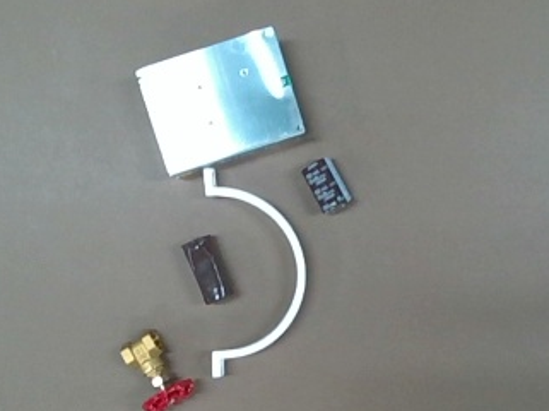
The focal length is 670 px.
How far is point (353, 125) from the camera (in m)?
0.632
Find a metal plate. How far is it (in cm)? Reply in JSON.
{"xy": [221, 100], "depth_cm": 59.4}
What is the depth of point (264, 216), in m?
0.641
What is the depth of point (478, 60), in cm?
62.6
